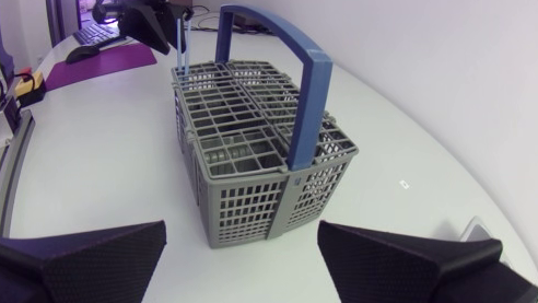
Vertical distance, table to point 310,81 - 19.2 centimetres.
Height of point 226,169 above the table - 11.1 centimetres.
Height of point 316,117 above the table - 16.6 centimetres.
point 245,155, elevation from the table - 11.8 centimetres.
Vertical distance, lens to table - 25.3 centimetres.
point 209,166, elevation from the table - 11.7 centimetres.
